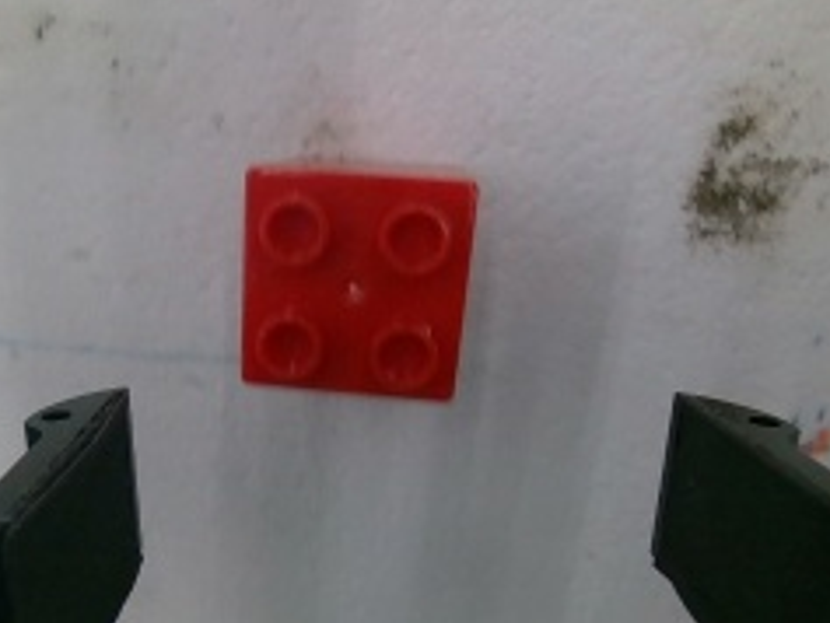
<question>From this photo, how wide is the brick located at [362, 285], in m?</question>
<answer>0.032m</answer>
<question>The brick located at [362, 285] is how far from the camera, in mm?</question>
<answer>108mm</answer>
